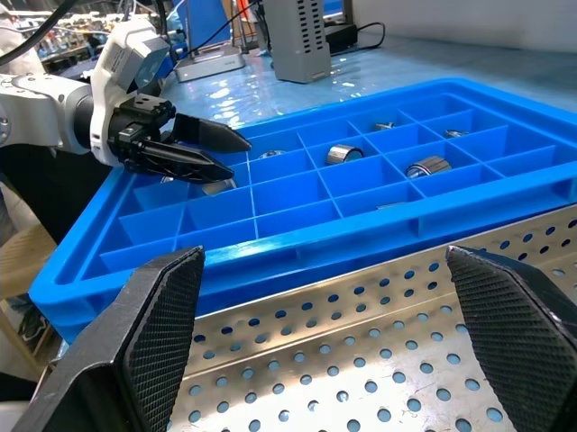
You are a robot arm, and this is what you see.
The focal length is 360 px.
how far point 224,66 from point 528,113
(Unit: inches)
I get 37.2 in.
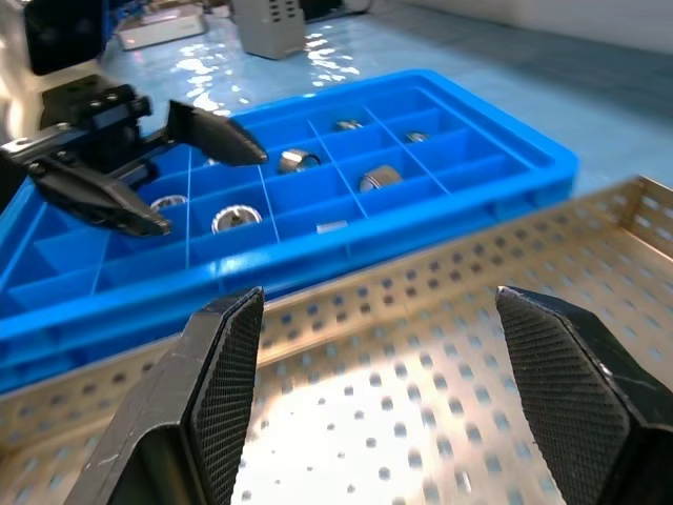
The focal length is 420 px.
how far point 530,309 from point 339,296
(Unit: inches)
I get 5.4 in.
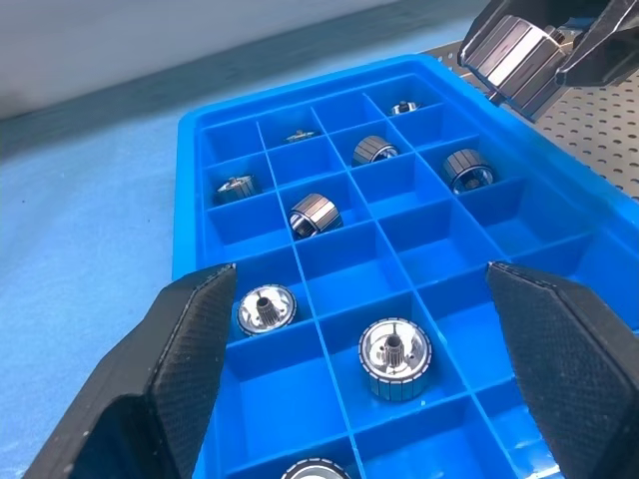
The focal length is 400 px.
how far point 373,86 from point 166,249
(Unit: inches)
I get 9.0 in.
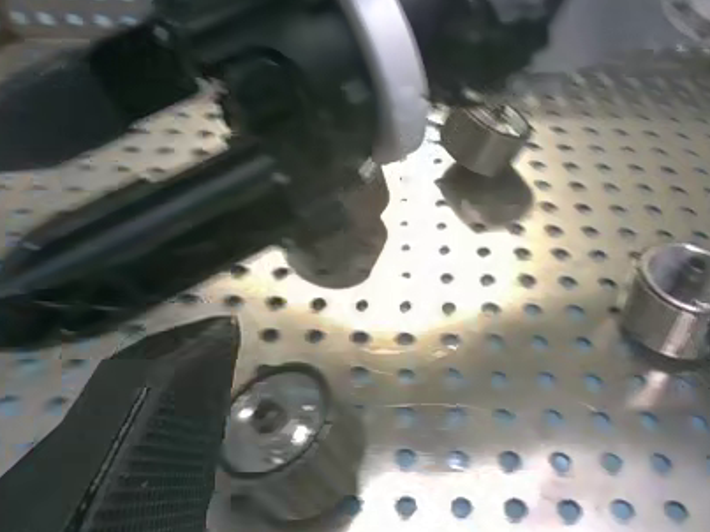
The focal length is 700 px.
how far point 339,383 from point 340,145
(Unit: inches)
I get 3.2 in.
